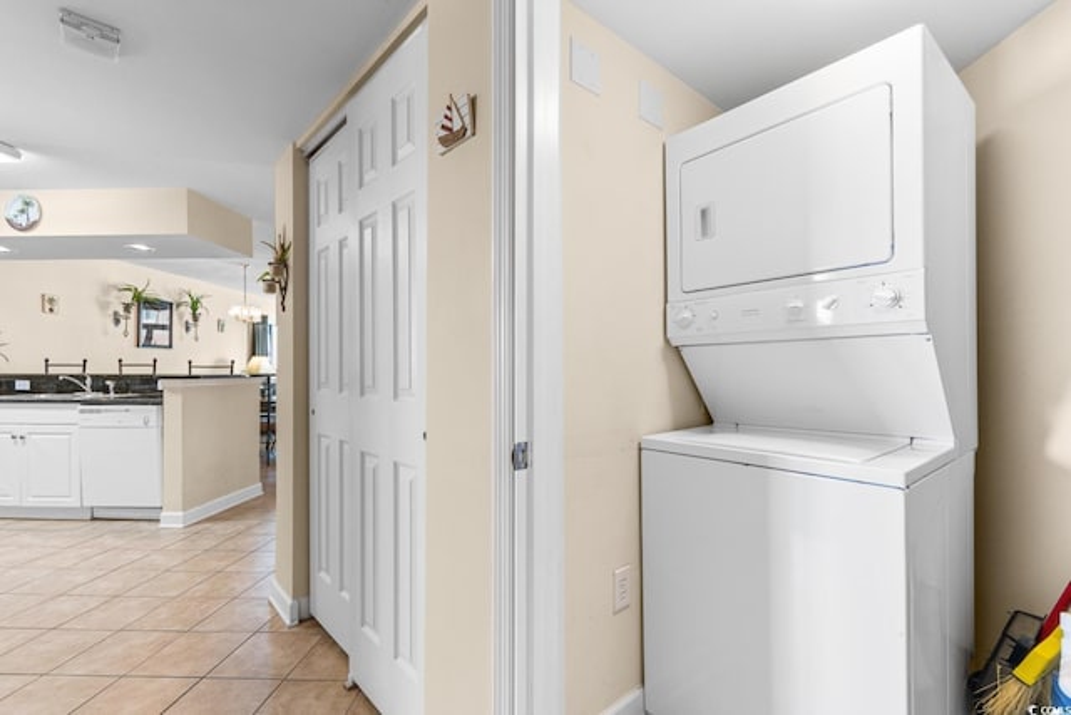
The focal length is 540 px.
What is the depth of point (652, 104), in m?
1.704
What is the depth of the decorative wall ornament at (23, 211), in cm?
358.0
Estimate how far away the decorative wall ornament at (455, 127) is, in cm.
130.5
